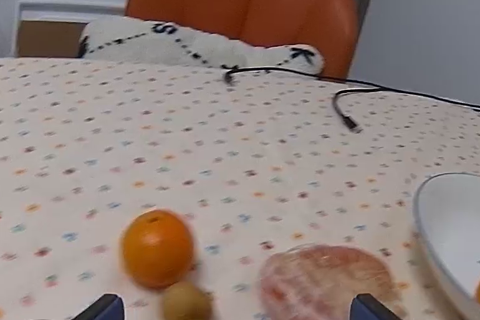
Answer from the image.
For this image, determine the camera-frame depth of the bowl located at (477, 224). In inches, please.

Maybe 14.0in.

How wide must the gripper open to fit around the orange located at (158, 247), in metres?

Looks like 0.039m.

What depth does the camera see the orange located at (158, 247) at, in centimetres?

Close to 23.8cm.

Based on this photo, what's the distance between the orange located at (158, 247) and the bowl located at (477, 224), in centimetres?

~26.9cm

